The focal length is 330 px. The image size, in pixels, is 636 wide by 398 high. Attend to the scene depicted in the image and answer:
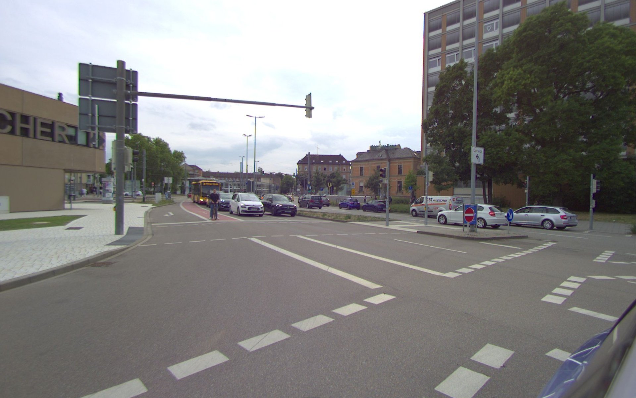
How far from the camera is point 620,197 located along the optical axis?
1265 inches

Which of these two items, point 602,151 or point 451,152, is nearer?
point 602,151

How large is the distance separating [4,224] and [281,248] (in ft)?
47.8

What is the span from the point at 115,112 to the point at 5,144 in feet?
44.3

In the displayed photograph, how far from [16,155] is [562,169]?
4103 cm

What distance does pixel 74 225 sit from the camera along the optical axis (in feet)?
45.5

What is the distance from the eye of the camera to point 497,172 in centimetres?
3226

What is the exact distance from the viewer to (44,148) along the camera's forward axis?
72.9 ft

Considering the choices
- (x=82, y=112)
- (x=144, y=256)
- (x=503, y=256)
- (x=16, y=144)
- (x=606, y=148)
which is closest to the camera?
(x=144, y=256)

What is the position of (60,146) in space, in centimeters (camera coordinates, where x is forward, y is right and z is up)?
(2336, -1799, 331)

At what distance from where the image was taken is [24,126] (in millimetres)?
20925

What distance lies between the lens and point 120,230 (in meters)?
12.1

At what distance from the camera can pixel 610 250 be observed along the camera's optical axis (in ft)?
35.8

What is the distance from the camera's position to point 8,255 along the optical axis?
747 cm

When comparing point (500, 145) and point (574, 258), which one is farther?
point (500, 145)

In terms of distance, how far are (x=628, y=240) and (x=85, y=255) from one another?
65.8ft

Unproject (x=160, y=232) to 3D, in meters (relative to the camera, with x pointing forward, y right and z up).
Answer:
(13.05, -6.07, -1.44)

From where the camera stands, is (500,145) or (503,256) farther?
(500,145)

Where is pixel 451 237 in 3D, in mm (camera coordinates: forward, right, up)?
(13249, 5573, -1632)

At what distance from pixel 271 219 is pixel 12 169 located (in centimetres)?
1628

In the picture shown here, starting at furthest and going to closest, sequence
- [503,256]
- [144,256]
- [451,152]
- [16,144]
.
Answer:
[451,152] → [16,144] → [503,256] → [144,256]

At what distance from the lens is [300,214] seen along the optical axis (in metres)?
26.7

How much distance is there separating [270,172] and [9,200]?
51459mm
